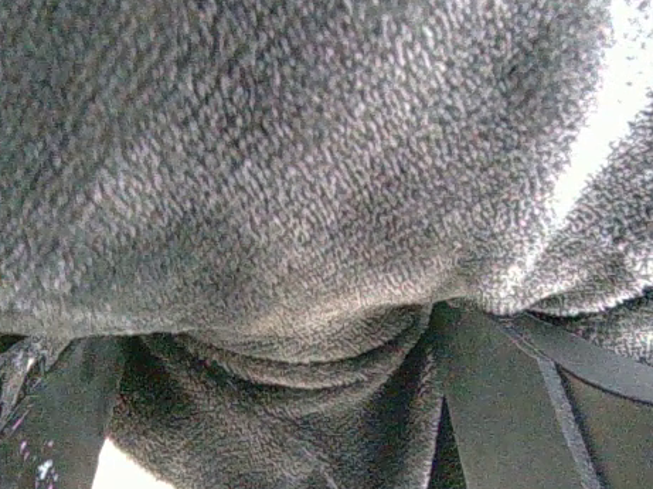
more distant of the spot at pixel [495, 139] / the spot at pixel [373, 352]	the spot at pixel [373, 352]
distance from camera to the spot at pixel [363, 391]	0.12 metres
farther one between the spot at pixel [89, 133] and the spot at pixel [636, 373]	the spot at pixel [636, 373]
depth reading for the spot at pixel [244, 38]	0.06 metres
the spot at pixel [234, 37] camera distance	0.06 metres
